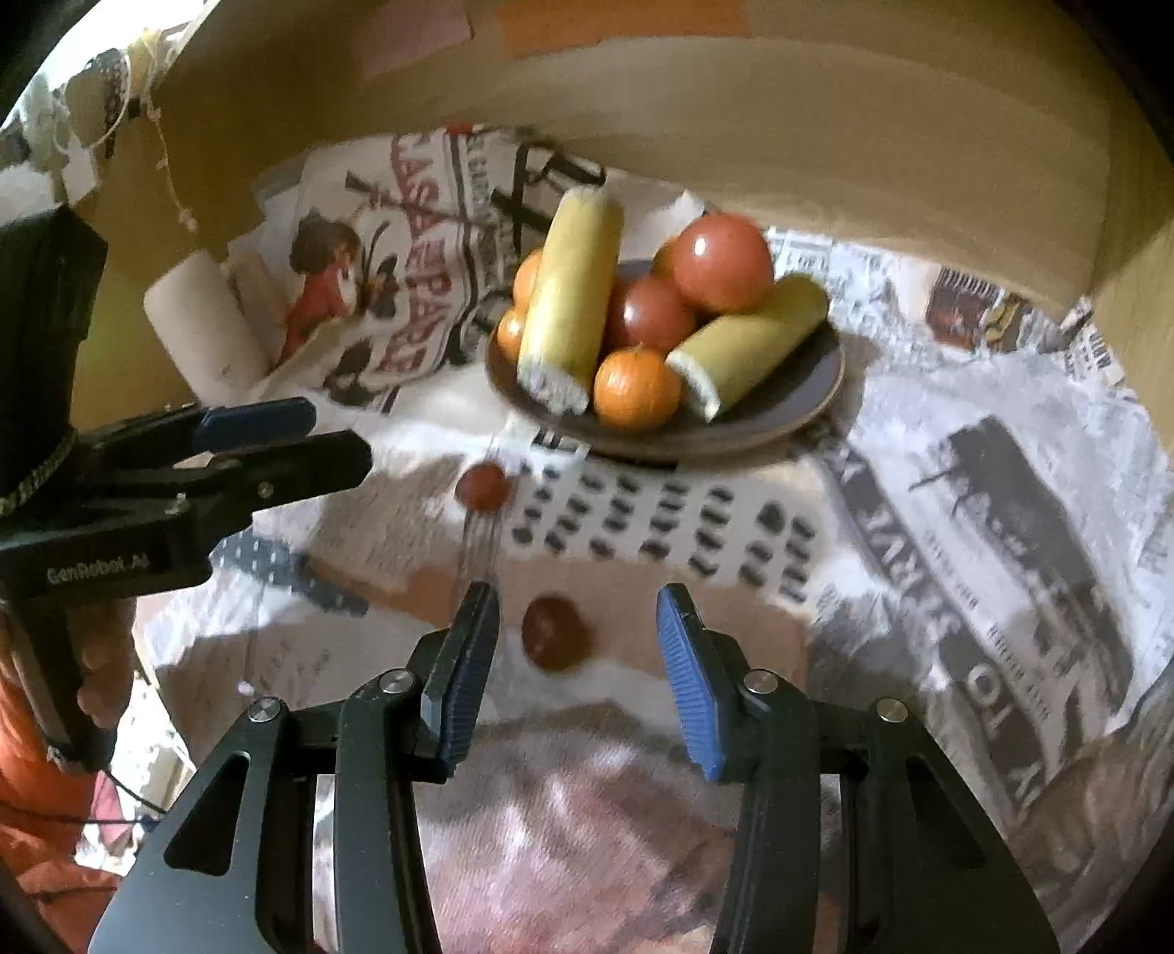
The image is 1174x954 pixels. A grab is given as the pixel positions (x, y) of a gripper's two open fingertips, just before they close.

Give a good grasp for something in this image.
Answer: [[436, 511], [531, 473]]

